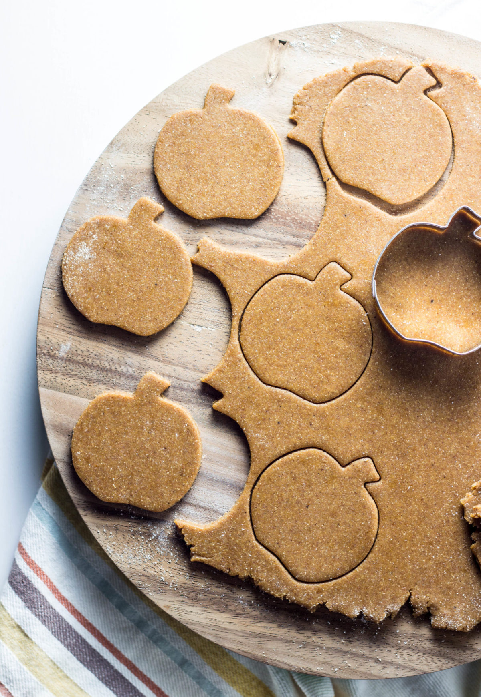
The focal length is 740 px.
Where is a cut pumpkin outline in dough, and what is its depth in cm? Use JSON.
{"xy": [307, 334], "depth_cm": 41.0}
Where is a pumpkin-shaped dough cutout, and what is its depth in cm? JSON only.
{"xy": [137, 447], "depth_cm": 40.9}
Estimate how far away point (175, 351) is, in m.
0.419
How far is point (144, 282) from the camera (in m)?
0.415
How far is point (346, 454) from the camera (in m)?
0.407
